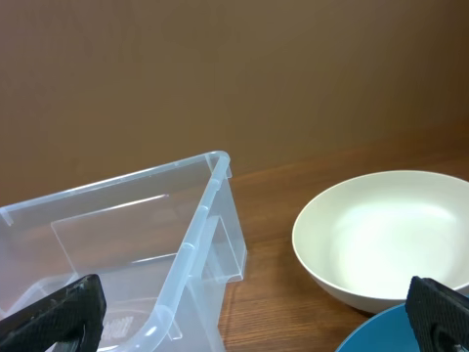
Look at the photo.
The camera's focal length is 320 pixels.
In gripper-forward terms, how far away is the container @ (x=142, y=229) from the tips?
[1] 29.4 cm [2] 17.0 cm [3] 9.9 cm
[1]
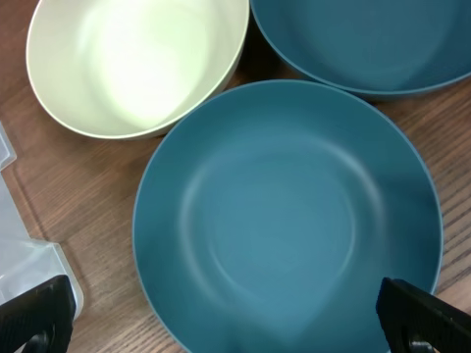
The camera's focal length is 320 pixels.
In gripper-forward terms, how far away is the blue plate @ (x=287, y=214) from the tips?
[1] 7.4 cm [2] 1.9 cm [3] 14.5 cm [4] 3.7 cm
[3]
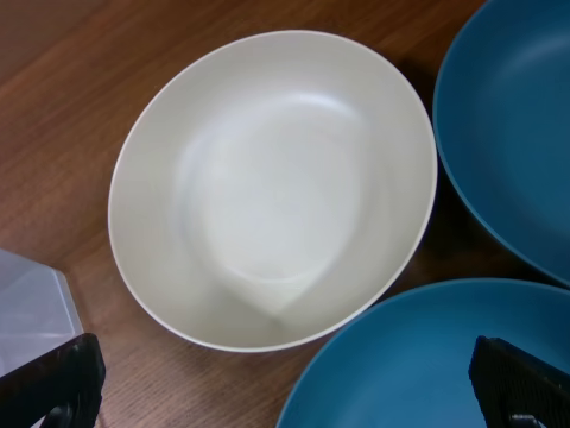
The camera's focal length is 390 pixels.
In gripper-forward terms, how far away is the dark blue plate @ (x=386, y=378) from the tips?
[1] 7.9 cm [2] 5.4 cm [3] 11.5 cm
[1]
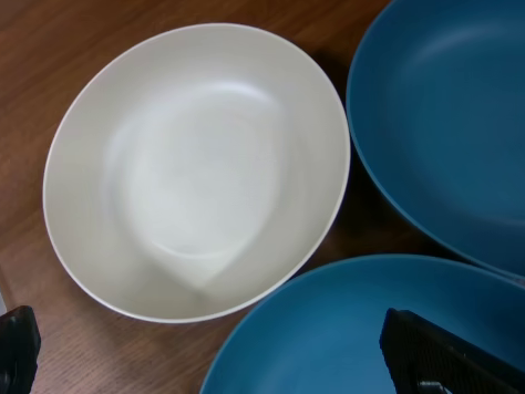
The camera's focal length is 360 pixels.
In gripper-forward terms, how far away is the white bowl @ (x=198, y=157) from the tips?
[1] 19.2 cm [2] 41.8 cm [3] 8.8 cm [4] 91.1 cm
[1]
